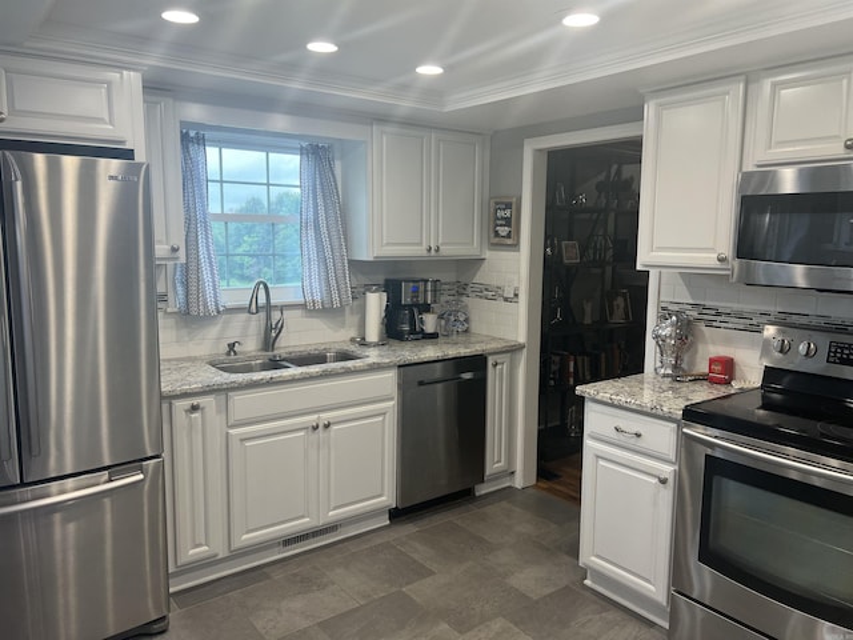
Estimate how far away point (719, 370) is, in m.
2.906
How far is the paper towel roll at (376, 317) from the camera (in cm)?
385.4
